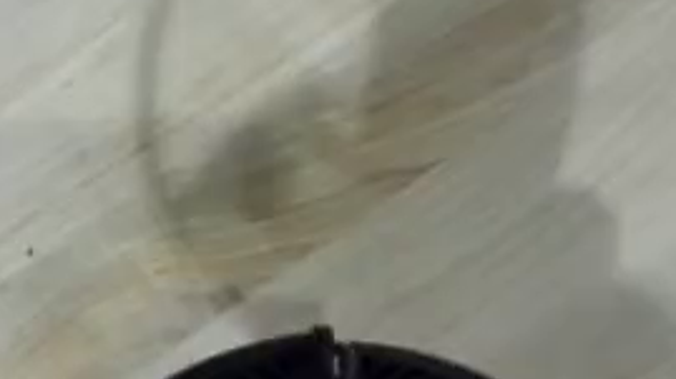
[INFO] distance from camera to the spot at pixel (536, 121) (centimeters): 28.4
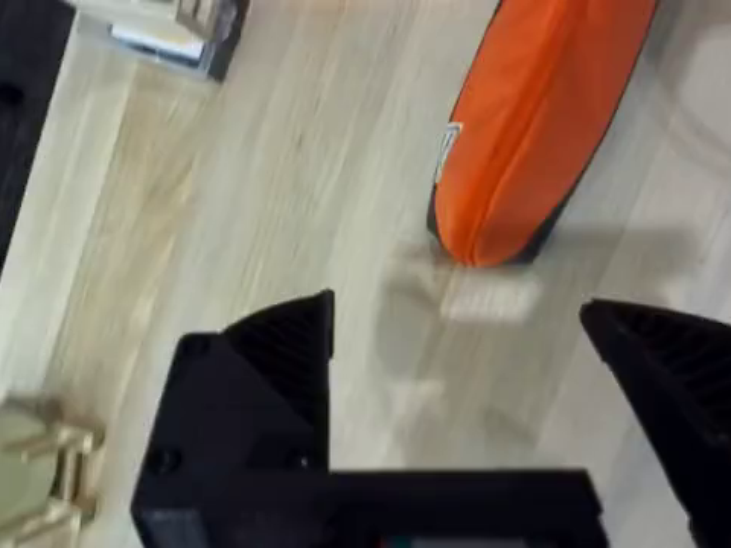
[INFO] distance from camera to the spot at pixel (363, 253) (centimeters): 41.8
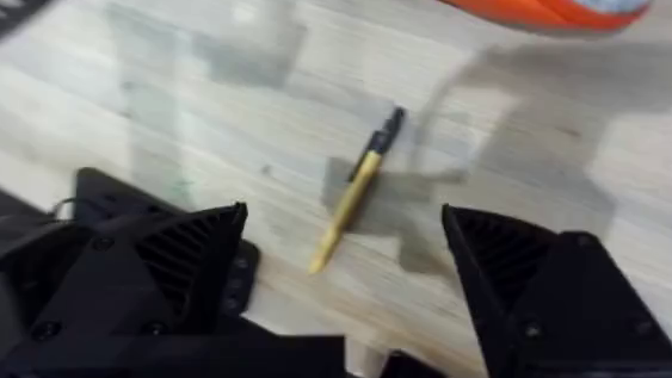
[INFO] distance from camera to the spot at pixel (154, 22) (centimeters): 36.1
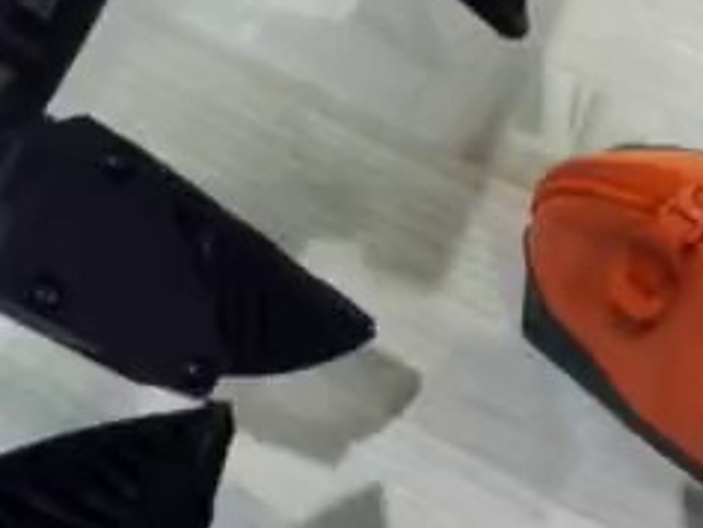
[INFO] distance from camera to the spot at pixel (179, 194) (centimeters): 23.8
